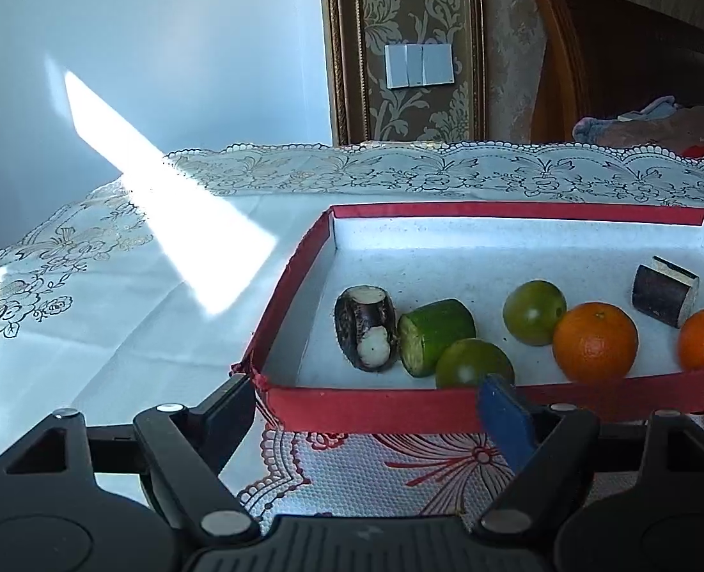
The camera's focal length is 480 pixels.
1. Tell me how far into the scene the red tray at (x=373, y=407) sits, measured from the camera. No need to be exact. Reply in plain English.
0.18m, roughly.
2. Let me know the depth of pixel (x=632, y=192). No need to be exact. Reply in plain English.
Estimated at 0.44m.
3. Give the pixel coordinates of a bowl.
This image doesn't seem to have a bowl in it.
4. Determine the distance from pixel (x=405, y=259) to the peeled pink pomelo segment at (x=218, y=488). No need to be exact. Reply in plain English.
I can't spot any peeled pink pomelo segment.
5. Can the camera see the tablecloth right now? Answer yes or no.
Yes
